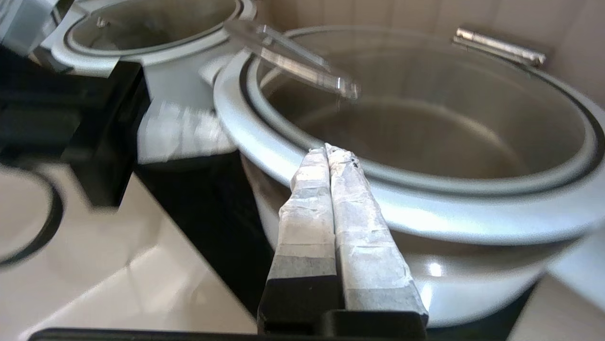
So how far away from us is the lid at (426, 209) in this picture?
Maybe 15.7 cm.

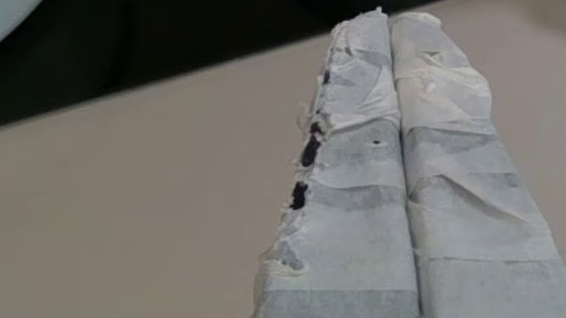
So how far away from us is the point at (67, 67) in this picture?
Maybe 44.3 cm.

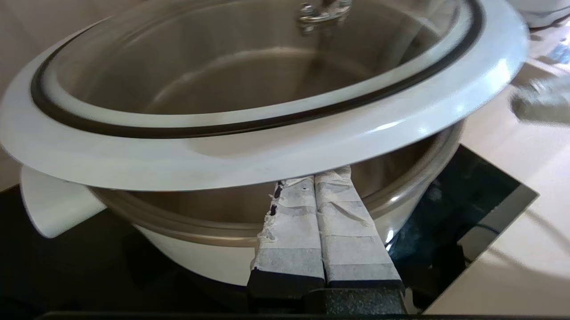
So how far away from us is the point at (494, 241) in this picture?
Maybe 26.3 cm.

